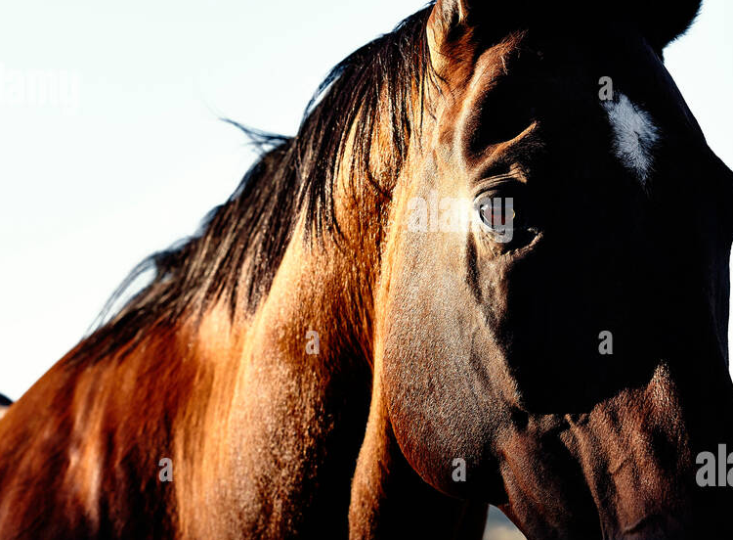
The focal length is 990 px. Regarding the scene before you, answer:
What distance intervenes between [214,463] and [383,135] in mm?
1009

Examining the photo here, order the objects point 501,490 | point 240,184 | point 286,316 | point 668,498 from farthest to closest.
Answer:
point 240,184, point 286,316, point 501,490, point 668,498

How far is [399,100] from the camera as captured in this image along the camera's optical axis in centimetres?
266

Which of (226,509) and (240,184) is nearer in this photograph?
(226,509)

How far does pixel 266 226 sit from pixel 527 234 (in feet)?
3.46

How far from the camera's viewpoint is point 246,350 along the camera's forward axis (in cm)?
284

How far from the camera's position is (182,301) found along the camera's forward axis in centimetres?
332

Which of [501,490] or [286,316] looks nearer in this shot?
[501,490]

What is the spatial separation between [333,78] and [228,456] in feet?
3.81

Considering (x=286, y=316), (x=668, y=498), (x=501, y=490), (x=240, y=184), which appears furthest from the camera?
(x=240, y=184)

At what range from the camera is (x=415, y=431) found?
2.32 meters

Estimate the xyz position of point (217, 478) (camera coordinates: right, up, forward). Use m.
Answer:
(-0.40, -0.56, 2.75)

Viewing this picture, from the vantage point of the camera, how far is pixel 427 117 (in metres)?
2.54

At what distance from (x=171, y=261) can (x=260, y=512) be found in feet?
3.96

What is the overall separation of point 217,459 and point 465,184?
106cm

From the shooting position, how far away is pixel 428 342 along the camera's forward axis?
2.35 m

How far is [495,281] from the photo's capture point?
2.23m

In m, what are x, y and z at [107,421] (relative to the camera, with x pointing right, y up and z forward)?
(-0.80, -0.47, 3.17)

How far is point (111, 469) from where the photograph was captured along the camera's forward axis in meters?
3.02

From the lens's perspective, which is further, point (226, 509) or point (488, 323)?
point (226, 509)

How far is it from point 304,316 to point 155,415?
0.67 metres

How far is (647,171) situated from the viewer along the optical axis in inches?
84.0

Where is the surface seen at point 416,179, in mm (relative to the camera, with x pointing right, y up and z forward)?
(127, 228, 2497)
